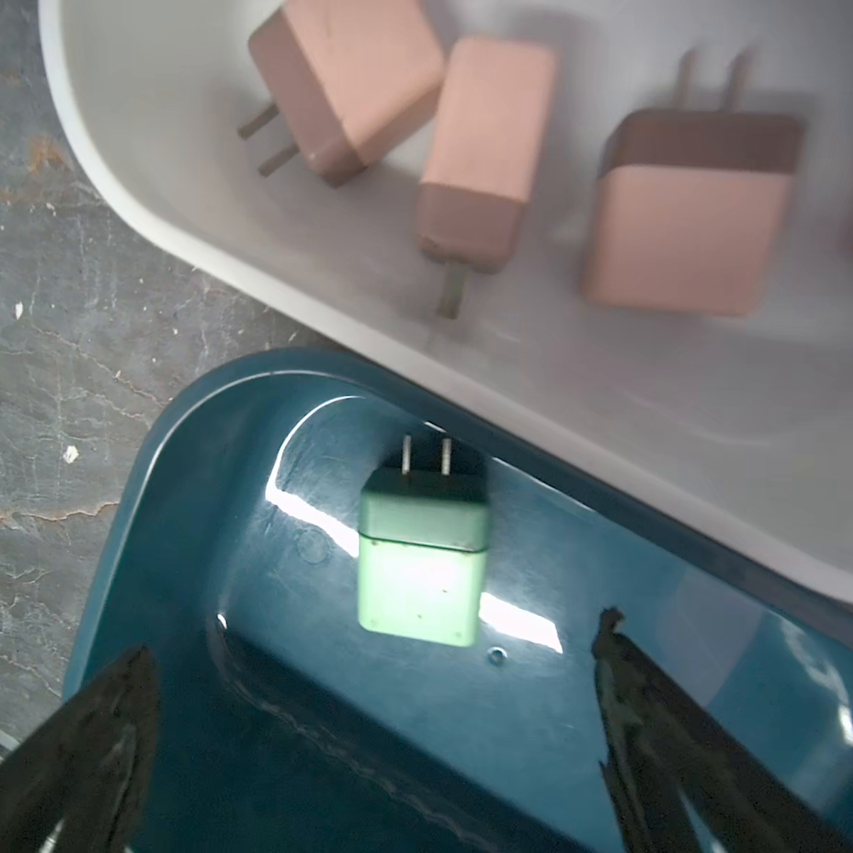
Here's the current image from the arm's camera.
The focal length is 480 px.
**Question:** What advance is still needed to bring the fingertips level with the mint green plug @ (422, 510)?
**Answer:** Approx. 6.1cm

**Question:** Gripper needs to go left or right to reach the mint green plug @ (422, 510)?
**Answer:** Right

